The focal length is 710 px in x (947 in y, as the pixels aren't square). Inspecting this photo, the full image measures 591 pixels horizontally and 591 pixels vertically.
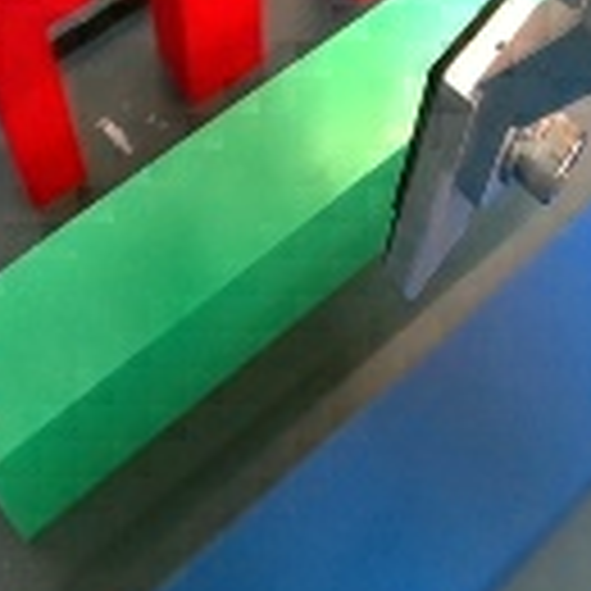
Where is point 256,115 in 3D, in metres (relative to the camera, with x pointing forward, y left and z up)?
(0.202, 0.011, 0.039)

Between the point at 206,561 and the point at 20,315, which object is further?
the point at 20,315

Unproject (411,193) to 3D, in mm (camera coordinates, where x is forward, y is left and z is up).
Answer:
(138, -22, 15)

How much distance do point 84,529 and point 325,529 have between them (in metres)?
0.073

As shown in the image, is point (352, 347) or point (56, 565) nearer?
point (56, 565)

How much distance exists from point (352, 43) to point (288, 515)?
11.0cm

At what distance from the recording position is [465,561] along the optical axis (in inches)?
6.10

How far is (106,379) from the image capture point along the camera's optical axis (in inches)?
6.72

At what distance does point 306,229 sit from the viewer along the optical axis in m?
0.191

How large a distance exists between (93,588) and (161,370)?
0.047m

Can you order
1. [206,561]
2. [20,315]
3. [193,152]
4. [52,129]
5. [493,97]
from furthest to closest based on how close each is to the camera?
[52,129], [193,152], [20,315], [206,561], [493,97]

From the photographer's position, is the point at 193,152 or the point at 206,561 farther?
the point at 193,152

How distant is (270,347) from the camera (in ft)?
0.707

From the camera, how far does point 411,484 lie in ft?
0.528

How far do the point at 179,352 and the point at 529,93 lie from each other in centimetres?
10.5

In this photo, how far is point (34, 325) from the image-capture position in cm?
17.4

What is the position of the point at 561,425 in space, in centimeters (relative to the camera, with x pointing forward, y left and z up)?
(16.8, -5.8, -2.1)

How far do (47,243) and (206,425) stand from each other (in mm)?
59

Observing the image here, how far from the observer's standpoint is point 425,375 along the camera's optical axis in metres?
0.171

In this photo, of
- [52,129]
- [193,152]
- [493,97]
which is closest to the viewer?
[493,97]

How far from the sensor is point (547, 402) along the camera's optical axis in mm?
170

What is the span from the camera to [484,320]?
0.582 feet

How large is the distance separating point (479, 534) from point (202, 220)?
8.7 centimetres
